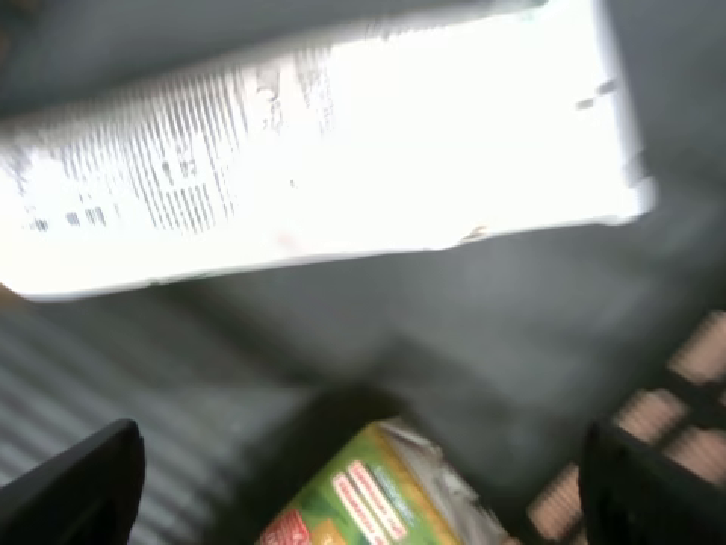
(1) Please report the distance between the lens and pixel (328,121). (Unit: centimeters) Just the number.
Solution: 14.1
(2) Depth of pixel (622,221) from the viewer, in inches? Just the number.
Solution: 7.1
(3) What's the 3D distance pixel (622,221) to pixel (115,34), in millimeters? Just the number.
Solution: 189
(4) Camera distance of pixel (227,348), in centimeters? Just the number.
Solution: 18.7
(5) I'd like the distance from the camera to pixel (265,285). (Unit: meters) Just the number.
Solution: 0.183
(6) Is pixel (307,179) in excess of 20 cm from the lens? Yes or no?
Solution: no
